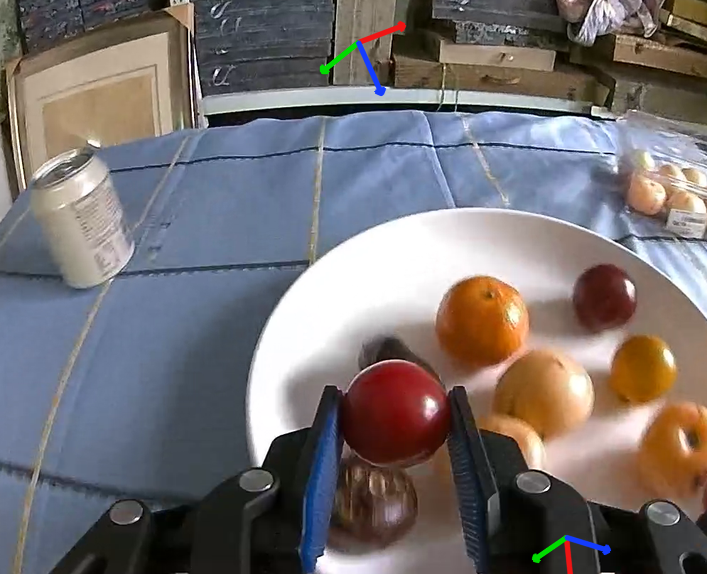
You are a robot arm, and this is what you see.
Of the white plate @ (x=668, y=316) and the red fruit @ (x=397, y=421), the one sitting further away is the white plate.
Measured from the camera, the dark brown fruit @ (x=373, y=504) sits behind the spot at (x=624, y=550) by 0.084 m.
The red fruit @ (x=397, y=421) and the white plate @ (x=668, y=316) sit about 0.209 m from each other.
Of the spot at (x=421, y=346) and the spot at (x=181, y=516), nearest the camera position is the spot at (x=181, y=516).
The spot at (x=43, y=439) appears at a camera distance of 0.193 m.
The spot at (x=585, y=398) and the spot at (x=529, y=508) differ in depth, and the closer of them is the spot at (x=529, y=508).
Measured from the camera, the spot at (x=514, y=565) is 0.062 m away.
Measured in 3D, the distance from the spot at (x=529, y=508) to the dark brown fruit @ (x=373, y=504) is 0.086 m.
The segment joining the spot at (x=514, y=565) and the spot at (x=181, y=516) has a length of 0.065 m.
